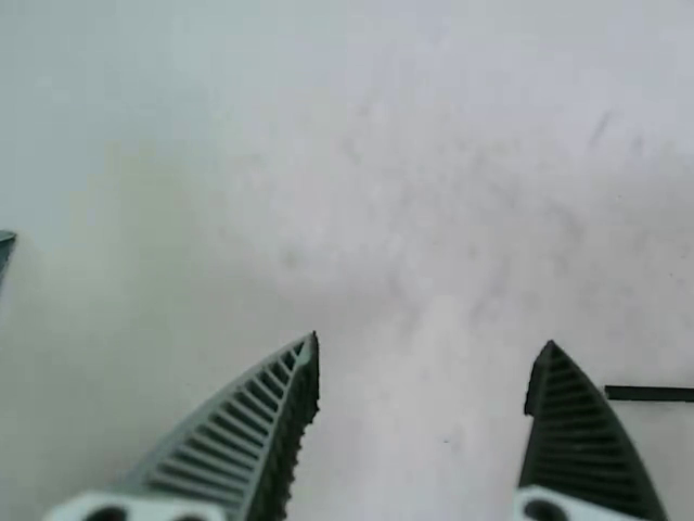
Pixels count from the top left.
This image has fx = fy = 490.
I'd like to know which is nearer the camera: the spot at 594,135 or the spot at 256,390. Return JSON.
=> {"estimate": "spot at 256,390"}
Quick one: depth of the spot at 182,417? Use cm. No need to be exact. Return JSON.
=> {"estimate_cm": 16}
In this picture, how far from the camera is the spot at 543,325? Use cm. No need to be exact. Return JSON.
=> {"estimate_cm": 17}
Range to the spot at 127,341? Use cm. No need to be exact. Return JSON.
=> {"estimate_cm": 17}
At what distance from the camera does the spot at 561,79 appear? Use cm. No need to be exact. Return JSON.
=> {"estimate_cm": 19}
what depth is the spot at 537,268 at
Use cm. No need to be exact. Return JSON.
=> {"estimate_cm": 17}
